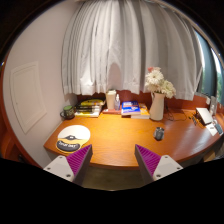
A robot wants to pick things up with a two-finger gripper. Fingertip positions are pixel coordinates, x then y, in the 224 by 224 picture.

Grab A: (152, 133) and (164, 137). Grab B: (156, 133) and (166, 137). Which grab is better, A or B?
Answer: A

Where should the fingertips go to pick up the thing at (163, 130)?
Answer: [[153, 132], [164, 136]]

